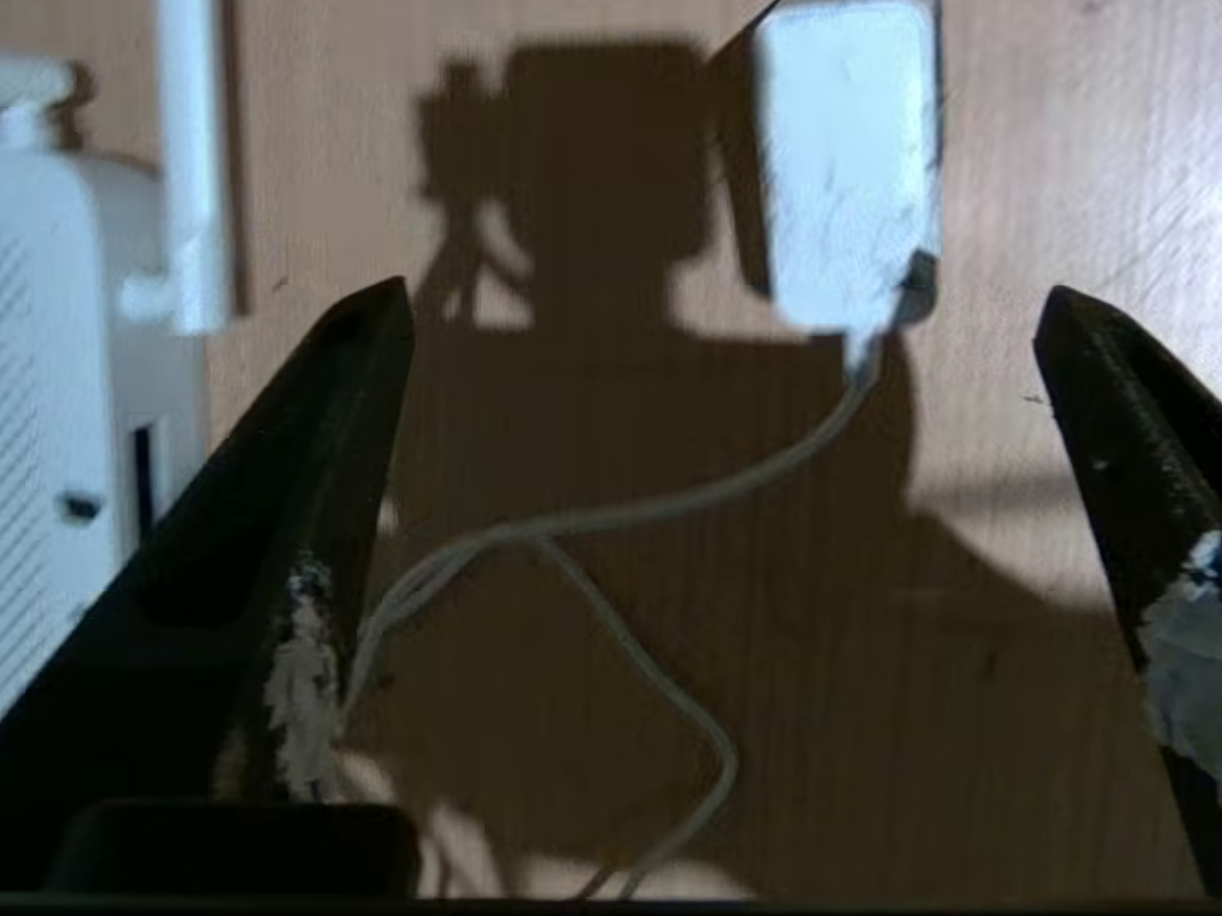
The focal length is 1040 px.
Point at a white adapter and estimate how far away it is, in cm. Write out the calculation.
Pixel: (846, 43)
Endpoints: (762, 154), (939, 150)
Size in the image = √((939 - 762)² + (154 - 150)²) = 177 px
Real size ≈ 2.8 cm
Depth = focal length · real size / size in the image = 1040 · 2.8 / 177 = 16.5 cm
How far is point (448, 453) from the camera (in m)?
0.26
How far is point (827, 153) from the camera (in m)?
0.17
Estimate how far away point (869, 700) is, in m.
0.24
